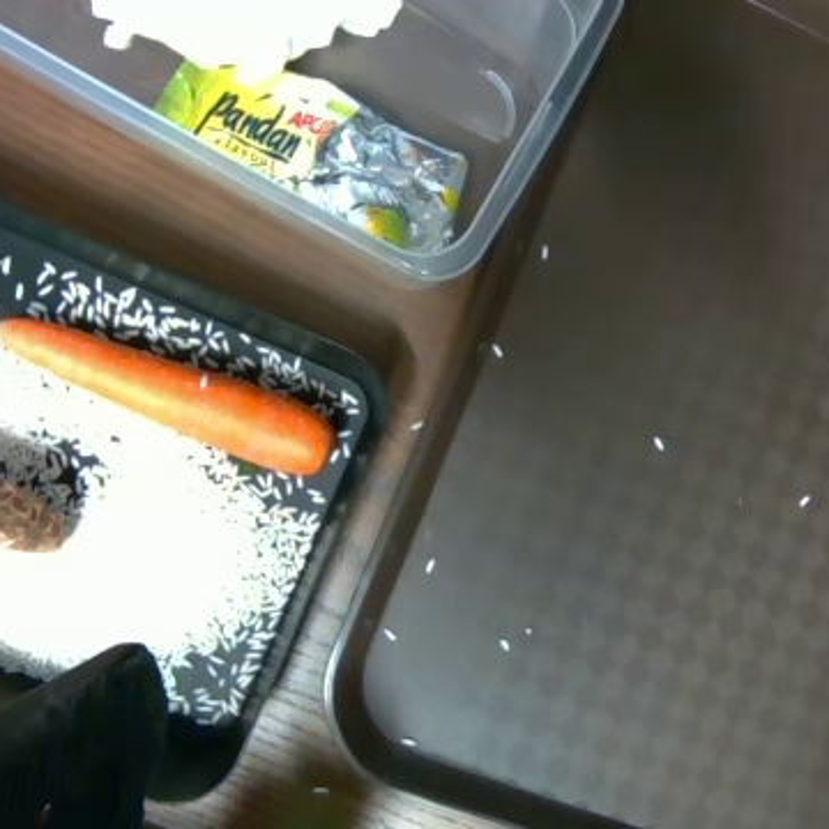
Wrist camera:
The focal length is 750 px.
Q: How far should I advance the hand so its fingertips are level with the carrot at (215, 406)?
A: 19.7 cm.
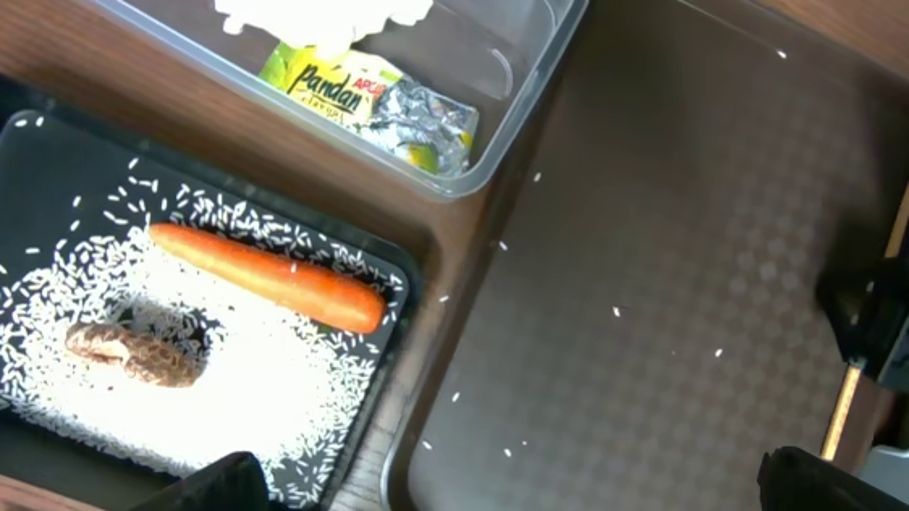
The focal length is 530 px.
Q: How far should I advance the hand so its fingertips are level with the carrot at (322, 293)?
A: 19.6 cm.
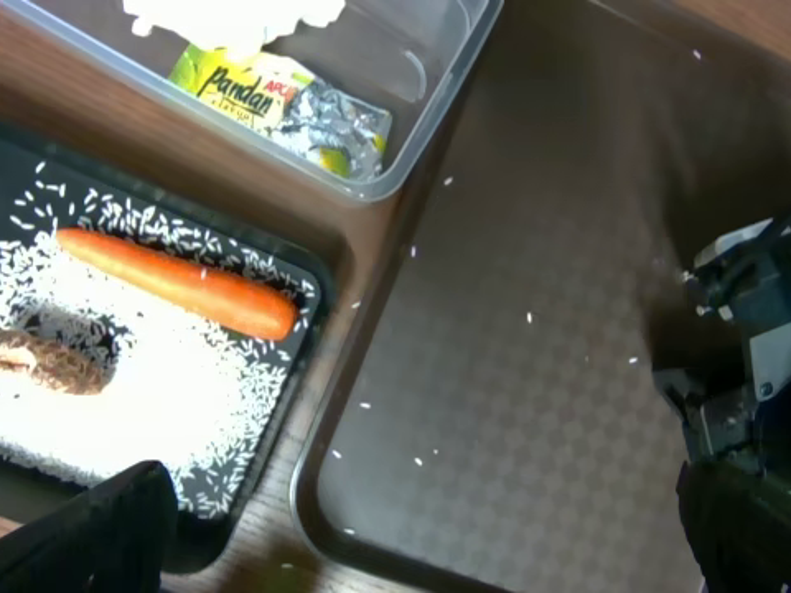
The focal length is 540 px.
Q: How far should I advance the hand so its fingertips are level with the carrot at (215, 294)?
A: 19.7 cm.
